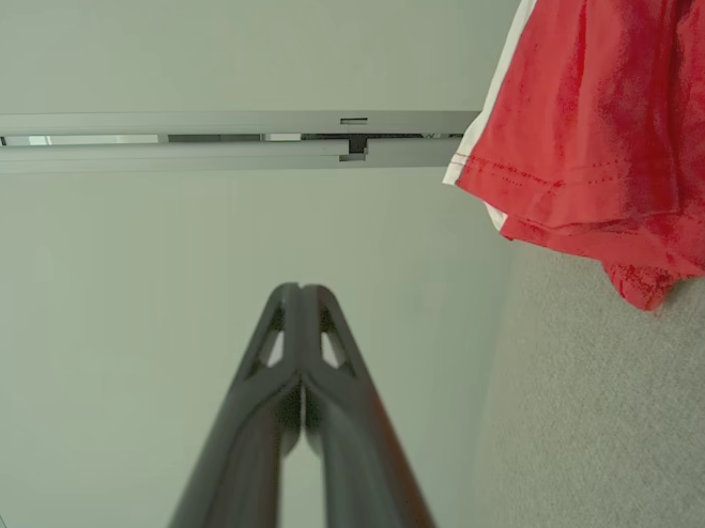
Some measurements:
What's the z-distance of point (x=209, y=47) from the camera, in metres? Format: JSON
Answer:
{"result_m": 0.39}
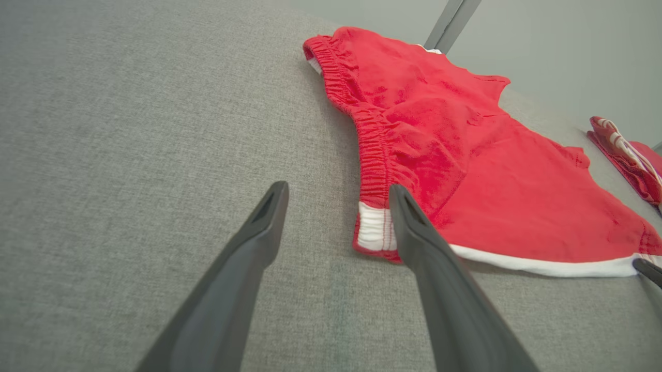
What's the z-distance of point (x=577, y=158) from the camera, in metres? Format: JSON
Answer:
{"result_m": 0.26}
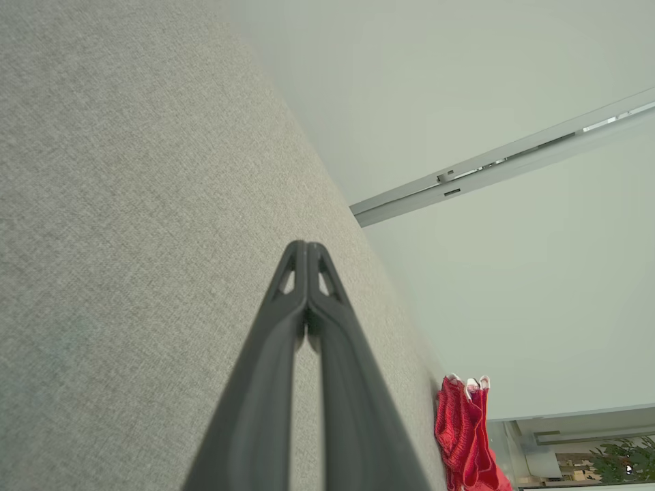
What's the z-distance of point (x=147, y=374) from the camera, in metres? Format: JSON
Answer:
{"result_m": 0.14}
